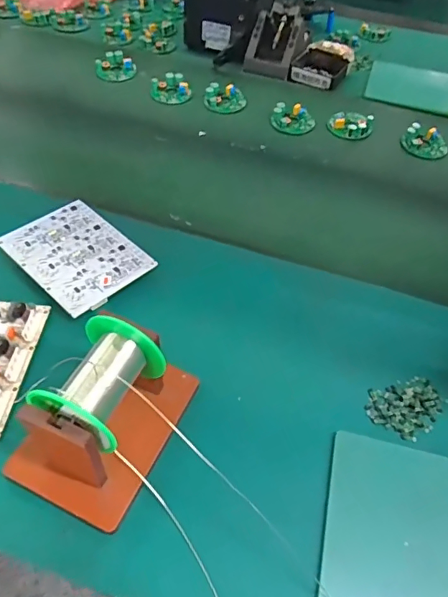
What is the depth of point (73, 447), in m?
0.314
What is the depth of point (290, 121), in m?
0.701
